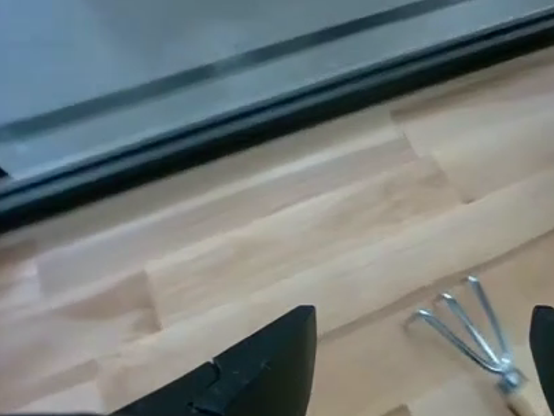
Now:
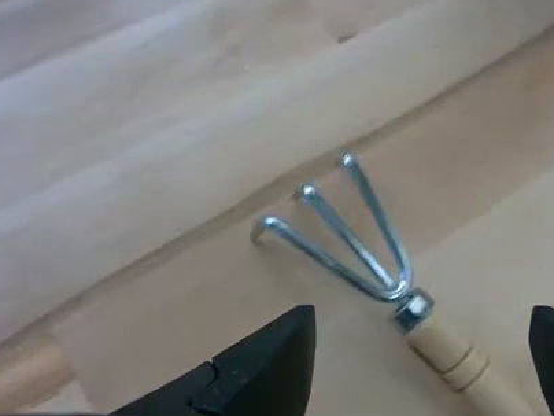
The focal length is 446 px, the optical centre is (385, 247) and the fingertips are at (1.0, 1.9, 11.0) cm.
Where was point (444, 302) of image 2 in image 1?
[534, 381]
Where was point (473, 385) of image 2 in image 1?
out of view
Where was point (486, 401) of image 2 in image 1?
out of view
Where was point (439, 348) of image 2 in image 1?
[528, 411]
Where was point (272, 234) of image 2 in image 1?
[419, 321]
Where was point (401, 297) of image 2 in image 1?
[504, 371]
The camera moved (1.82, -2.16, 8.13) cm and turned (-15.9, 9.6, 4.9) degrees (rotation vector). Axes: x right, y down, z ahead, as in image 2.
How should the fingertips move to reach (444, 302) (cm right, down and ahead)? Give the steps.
Match in image 1: (534, 381)
Lens distortion: small
Corrected for the turn = (534, 381) rotated by (15.9, -9.6, -4.9) degrees = (455, 242)
Parallax in y = 242 - 302 = -60 px
Pixels from centre = 242 - 247 = -5 px
Depth = (focal length * move down - pixels from centre * move ahead) / parallax = (446 * (-2.16) - (-5) * 8.13) / (-60) = (-963.36 - (-40.65)) / (-60) = -922.71 / (-60) = 15.4 cm
Right of the camera = (x - centre x) * depth / focal length = (444 - 385) * 15.4 / 446 = 2.0 cm
Down from the camera = (y - centre y) * depth / focal length = (302 - 247) * 15.4 / 446 = 1.9 cm
Offset = (right, down, depth) - fingertips = (2.0, 1.9, 15.4) - (1.0, 1.9, 11.0) = (1.0, 0.0, 4.4) cm
Would the fingertips close on that exact spot? no
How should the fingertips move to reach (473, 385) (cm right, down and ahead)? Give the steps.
Match in image 1: out of view, so can't triangulate
Depth ≈ 14.5 cm
Right of the camera = (x - centre x) * depth / focal length = (473 - 385) * 14.5 / 446 = 2.9 cm
Down from the camera = (y - centre y) * depth / focal length = (385 - 247) * 14.5 / 446 = 4.5 cm
Offset = (right, down, depth) - fingertips = (2.9, 4.5, 14.5) - (1.0, 1.9, 11.0) = (1.9, 2.6, 3.5) cm
Would the fingertips close on that exact spot? no
